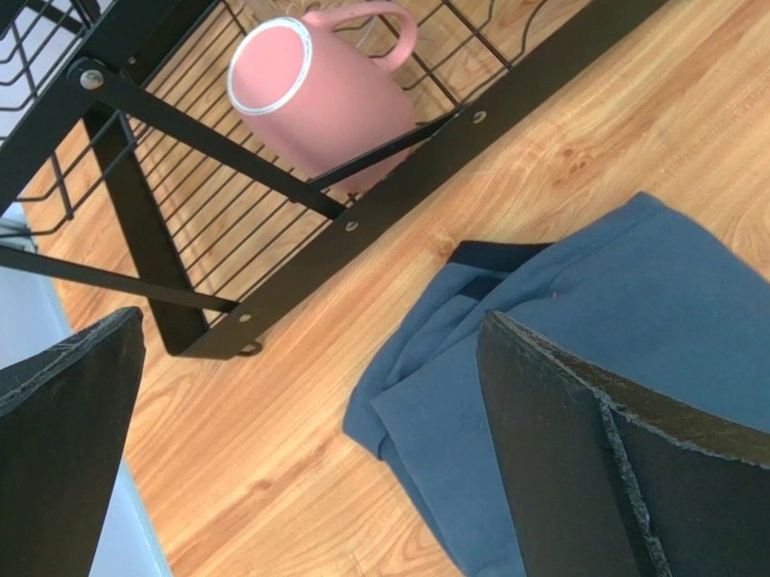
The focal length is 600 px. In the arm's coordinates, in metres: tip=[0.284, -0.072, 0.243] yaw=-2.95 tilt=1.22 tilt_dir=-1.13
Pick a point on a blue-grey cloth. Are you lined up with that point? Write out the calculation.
Blue-grey cloth: at (639, 294)
Going straight down, the gripper lands at: (547, 380)
Offset right in the picture ≈ 0.056 m
Offset up in the picture ≈ 0.036 m
Picture right, in the arm's axes = (cos(yaw), sin(yaw)) = (cos(-2.95), sin(-2.95)) = (-0.982, -0.190)
Picture up, in the arm's axes = (-sin(yaw), cos(yaw)) = (0.190, -0.982)
Move = offset right * picture right + offset up * picture up = 0.056 * (-0.982, -0.190) + 0.036 * (0.190, -0.982) = (-0.048, -0.046) m
Target = tip + move = (0.284, -0.072) + (-0.048, -0.046) = (0.236, -0.118) m
Length of the move = sqrt((-0.048)^2 + (-0.046)^2) = 0.066 m
Lined up (within 0.02 m)? 0.066 >= 0.02, so no
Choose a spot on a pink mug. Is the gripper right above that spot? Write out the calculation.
Pink mug: at (315, 93)
Going straight down, the gripper lands at: (547, 380)
Offset right in the picture ≈ -0.075 m
Offset up in the picture ≈ 0.144 m
Picture right, in the arm's axes = (cos(yaw), sin(yaw)) = (cos(-2.95), sin(-2.95)) = (-0.982, -0.190)
Picture up, in the arm's axes = (-sin(yaw), cos(yaw)) = (0.190, -0.982)
Move = offset right * picture right + offset up * picture up = -0.075 * (-0.982, -0.190) + 0.144 * (0.190, -0.982) = (0.101, -0.127) m
Target = tip + move = (0.284, -0.072) + (0.101, -0.127) = (0.385, -0.199) m
Length of the move = sqrt(0.101^2 + (-0.127)^2) = 0.162 m
Lined up (within 0.02 m)? 0.162 >= 0.02, so no
